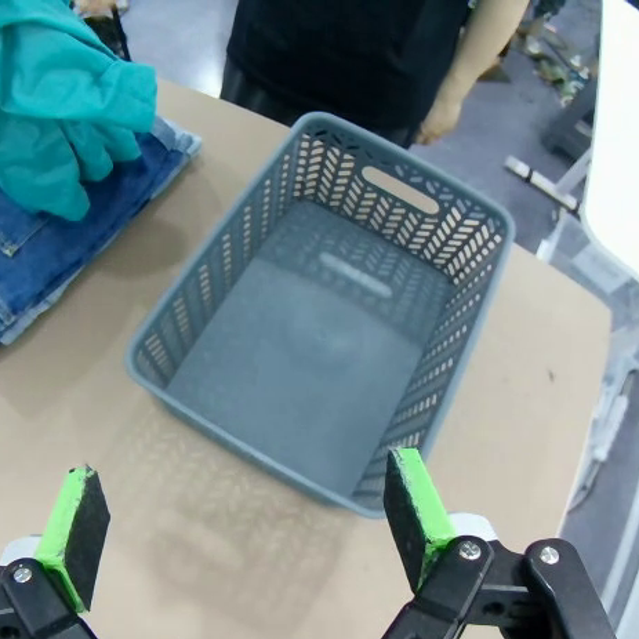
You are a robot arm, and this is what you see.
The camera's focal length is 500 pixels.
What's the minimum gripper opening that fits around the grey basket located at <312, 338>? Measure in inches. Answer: 8.7
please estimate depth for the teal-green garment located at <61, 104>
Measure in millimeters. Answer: 252
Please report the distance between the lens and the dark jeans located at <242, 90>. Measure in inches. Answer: 30.0
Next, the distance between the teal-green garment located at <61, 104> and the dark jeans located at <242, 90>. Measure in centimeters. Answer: 58.7
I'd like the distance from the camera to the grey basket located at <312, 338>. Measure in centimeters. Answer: 49.2
